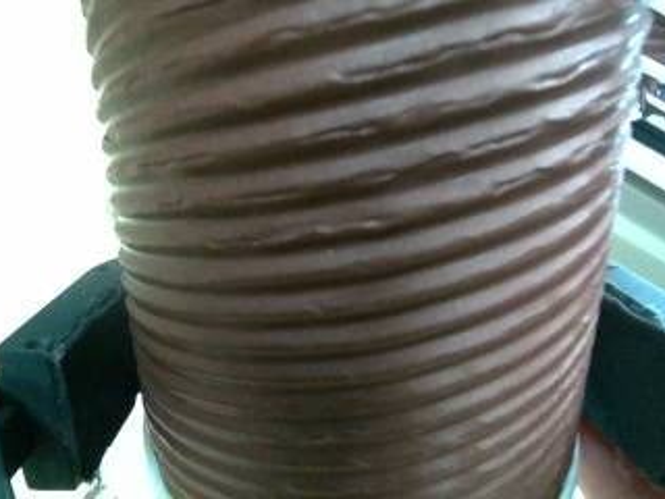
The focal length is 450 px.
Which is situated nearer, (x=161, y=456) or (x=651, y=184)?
(x=161, y=456)

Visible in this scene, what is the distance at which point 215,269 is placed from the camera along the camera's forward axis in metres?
0.051

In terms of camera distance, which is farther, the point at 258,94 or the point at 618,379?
the point at 618,379

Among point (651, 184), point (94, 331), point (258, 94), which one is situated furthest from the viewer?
point (651, 184)

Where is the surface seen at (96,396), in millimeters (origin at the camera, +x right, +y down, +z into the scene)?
(-37, 23, 69)

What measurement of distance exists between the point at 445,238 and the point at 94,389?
0.057 meters

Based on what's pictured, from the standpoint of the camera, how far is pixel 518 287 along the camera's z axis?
5.4 cm

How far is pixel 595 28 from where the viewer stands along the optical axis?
0.160ft

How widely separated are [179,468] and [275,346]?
0.095 ft

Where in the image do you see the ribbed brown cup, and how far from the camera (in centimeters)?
[360,258], 4.8 centimeters

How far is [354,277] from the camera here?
4.9cm

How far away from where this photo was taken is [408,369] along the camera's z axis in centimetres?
5.3

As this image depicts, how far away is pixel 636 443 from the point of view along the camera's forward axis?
0.075m

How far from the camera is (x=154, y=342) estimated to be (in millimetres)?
60

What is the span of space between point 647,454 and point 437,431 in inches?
1.63

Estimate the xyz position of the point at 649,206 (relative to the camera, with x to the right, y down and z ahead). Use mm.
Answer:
(949, -128, 1394)

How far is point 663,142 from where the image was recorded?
99.6cm

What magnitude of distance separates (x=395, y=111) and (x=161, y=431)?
2.19 inches
